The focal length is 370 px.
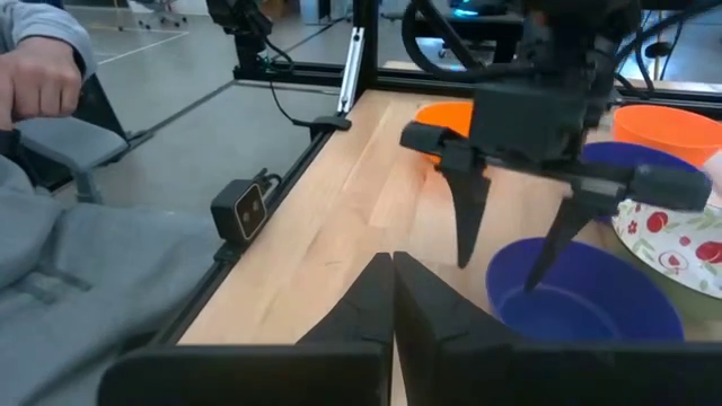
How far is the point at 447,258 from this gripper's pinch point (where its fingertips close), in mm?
242

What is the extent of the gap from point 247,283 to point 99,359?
13.11 inches

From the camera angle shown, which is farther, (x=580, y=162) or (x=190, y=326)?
(x=190, y=326)

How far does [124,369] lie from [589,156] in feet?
1.566

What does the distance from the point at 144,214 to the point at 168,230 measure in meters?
0.070

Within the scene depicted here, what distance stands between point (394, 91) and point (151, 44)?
4354 mm

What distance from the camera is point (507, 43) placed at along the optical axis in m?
0.945

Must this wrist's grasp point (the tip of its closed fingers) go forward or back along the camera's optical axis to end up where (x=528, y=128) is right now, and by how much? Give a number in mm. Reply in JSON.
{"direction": "forward", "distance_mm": 76}

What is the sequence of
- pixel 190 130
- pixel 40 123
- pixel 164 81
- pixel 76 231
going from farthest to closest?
1. pixel 164 81
2. pixel 190 130
3. pixel 40 123
4. pixel 76 231

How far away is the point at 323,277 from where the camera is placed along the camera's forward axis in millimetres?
323

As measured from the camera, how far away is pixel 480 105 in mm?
197

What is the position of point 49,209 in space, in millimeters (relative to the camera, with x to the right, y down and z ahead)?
(-503, 4, 591)

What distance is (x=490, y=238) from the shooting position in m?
0.360

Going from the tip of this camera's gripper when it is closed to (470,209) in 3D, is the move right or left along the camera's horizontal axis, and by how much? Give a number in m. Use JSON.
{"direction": "right", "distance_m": 0.072}

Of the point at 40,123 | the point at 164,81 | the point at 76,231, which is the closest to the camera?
the point at 76,231

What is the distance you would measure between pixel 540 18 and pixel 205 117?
2599 mm

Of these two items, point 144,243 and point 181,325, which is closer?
point 181,325

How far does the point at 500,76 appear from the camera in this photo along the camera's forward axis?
0.826 ft

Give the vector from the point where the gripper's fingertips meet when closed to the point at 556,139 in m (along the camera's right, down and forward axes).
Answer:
(0.088, -0.052, 0.073)

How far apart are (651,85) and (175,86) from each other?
10.421ft

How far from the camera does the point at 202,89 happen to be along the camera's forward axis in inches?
113.62

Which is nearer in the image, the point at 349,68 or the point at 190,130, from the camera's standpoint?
the point at 349,68

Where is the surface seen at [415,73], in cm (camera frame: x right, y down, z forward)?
(10.6, -24.7, 68.4)

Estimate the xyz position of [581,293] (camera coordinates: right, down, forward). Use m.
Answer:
(0.179, 0.070, 0.293)

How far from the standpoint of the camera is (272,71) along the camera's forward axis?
743 mm

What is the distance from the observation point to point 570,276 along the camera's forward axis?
0.295m

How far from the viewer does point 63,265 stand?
0.553 meters
